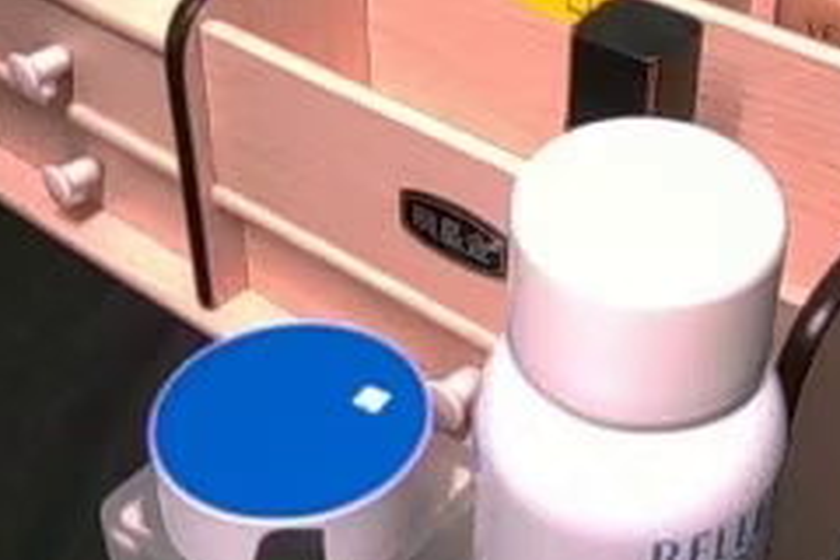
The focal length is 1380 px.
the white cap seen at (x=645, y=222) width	0.032 m
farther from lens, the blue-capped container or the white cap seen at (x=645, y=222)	the blue-capped container
